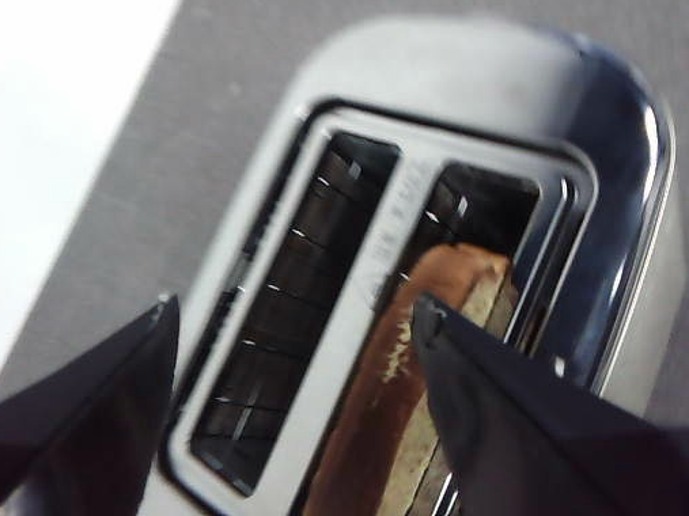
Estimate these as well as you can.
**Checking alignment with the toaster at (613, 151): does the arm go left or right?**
right

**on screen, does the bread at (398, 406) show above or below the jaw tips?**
below

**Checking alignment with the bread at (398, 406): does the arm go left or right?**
right

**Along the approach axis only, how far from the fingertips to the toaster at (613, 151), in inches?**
3 in

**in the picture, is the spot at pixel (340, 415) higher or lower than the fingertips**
lower

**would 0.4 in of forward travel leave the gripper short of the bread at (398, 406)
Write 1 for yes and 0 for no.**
1

